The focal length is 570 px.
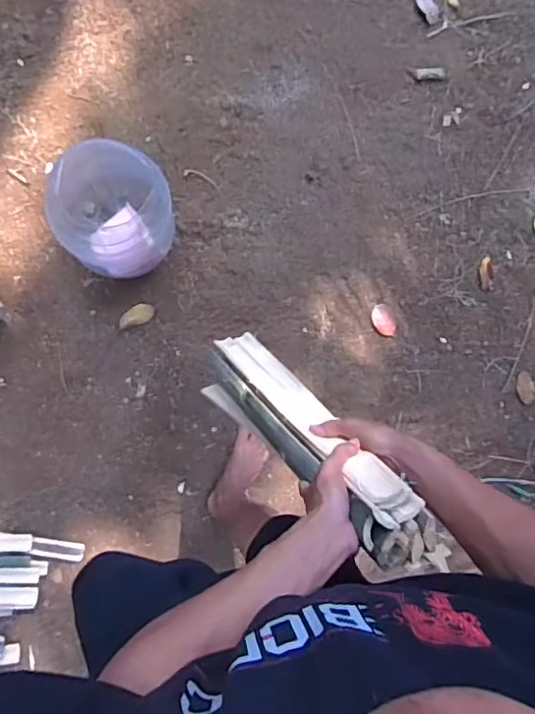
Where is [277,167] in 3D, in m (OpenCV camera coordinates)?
(0.026, -0.475, 1.432)

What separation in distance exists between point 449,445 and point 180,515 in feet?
2.322

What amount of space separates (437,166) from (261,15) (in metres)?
0.588

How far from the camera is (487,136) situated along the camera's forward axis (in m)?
1.501

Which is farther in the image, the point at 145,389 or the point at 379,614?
the point at 145,389

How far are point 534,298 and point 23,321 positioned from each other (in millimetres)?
1309

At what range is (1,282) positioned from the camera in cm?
138.7

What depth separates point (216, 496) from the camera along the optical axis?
4.644ft

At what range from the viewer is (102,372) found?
4.601 feet

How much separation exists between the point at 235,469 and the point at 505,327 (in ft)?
2.603

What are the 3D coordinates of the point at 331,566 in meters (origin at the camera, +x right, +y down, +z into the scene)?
(0.061, 0.198, 0.537)

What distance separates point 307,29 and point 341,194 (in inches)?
16.52

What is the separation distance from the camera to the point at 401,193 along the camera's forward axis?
4.822ft

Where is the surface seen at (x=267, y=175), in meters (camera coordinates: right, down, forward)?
(0.001, -0.454, 1.428)

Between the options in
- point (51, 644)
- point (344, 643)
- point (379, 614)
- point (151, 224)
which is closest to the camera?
point (344, 643)

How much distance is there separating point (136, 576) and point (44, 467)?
681 millimetres

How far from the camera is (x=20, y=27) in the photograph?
55.48 inches

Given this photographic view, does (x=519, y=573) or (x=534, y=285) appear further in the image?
(x=534, y=285)

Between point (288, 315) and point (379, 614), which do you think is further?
point (288, 315)

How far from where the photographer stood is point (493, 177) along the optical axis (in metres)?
1.507

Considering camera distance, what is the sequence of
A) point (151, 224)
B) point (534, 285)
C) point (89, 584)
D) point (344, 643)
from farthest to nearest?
point (534, 285), point (151, 224), point (89, 584), point (344, 643)

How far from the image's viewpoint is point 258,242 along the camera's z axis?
1433 millimetres

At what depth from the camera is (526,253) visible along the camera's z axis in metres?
1.513
